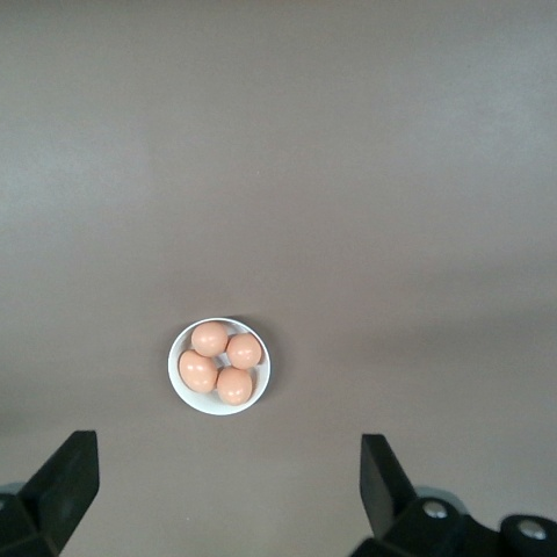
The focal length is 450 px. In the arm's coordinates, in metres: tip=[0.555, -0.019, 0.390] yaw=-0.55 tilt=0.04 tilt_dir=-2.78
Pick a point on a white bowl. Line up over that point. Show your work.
White bowl: at (207, 403)
Spot straight below the gripper: (258, 282)
Offset right in the image ≈ -0.063 m
Offset up in the image ≈ -0.140 m
Image right, in the arm's axes = (cos(yaw), sin(yaw)) = (cos(-0.55), sin(-0.55)) = (0.853, -0.523)
Image up, in the arm's axes = (-sin(yaw), cos(yaw)) = (0.523, 0.853)
Move = offset right × image right + offset up × image up = -0.063 × (0.853, -0.523) + (-0.140) × (0.523, 0.853) = (-0.127, -0.086) m
Goal = tip + move = (0.555, -0.019) + (-0.127, -0.086) = (0.428, -0.105) m
Distance to move = √((-0.127)² + (-0.086)²) = 0.153 m
Lined up to begin with (within 0.02 m)? 0.153 ≥ 0.02, so no
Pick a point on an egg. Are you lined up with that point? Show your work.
Egg: at (199, 371)
Spot straight below the gripper: (258, 282)
Offset right in the image ≈ -0.070 m
Offset up in the image ≈ -0.097 m
Image right, in the arm's axes = (cos(yaw), sin(yaw)) = (cos(-0.55), sin(-0.55)) = (0.853, -0.523)
Image up, in the arm's axes = (-sin(yaw), cos(yaw)) = (0.523, 0.853)
Move = offset right × image right + offset up × image up = -0.070 × (0.853, -0.523) + (-0.097) × (0.523, 0.853) = (-0.110, -0.046) m
Goal = tip + move = (0.555, -0.019) + (-0.110, -0.046) = (0.445, -0.065) m
Distance to move = √((-0.110)² + (-0.046)²) = 0.119 m
Lined up (within 0.02 m)? 0.119 ≥ 0.02, so no
